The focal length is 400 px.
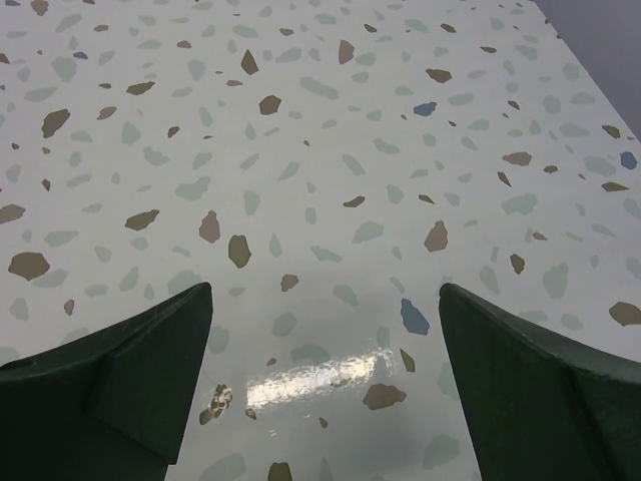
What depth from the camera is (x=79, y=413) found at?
0.230 ft

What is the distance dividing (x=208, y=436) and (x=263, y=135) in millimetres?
180

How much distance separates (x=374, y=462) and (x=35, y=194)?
23.9 cm

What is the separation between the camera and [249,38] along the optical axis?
11.87 inches

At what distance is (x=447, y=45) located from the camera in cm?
31.3

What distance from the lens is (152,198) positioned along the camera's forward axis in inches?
9.20

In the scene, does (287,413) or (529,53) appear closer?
(287,413)

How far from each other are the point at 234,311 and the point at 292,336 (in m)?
0.033

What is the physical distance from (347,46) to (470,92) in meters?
0.101

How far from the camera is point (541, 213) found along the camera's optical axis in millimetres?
247

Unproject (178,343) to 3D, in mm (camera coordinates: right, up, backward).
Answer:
(-45, -29, -117)

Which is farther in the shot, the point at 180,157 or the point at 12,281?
the point at 180,157

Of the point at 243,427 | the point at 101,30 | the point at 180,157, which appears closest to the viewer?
the point at 243,427

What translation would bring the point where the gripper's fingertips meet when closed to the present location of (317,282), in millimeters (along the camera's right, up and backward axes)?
(-4, -2, -68)

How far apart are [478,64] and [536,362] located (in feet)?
0.950

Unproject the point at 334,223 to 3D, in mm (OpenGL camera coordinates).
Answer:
(3, 13, -234)

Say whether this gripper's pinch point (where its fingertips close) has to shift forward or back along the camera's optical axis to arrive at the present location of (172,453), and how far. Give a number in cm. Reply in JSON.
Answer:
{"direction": "back", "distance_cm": 3.7}

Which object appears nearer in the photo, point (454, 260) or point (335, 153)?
point (454, 260)

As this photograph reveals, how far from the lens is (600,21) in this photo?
32.7 centimetres

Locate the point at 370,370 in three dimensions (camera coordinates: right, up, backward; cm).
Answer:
(2.1, -6.2, -19.8)

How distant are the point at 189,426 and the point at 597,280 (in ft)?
0.776

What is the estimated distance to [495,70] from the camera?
0.998 ft

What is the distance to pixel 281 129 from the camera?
264 millimetres

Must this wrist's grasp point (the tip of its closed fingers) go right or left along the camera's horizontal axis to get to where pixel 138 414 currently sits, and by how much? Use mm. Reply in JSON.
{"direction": "left", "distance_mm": 43}

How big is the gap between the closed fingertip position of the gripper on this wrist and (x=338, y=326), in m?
0.063

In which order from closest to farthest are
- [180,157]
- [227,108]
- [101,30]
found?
[180,157] → [227,108] → [101,30]

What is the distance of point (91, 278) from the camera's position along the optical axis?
0.688 ft
